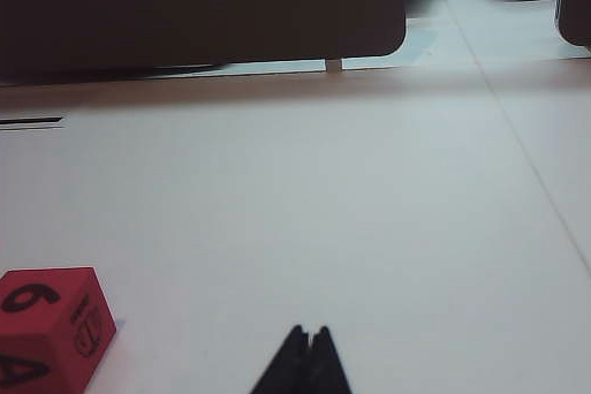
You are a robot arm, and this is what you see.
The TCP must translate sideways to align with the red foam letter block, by 0.15 m left.
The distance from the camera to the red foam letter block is 0.26 m.
